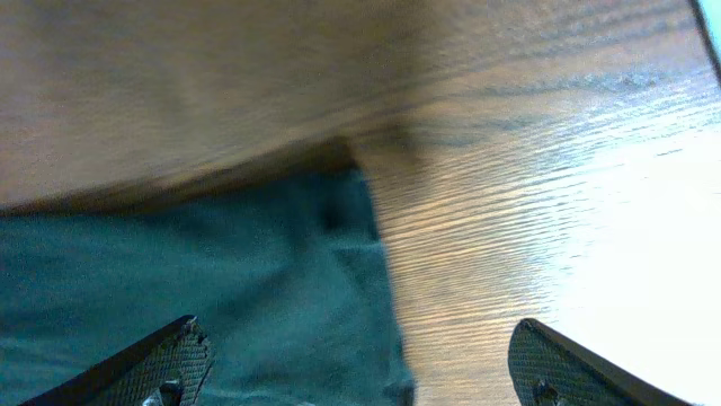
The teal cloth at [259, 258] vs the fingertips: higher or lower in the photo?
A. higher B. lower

A.

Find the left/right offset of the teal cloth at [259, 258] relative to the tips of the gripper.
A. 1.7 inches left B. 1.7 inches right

A.

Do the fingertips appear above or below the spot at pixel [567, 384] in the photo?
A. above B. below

A.

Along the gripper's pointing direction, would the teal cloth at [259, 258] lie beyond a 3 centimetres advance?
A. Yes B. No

A.

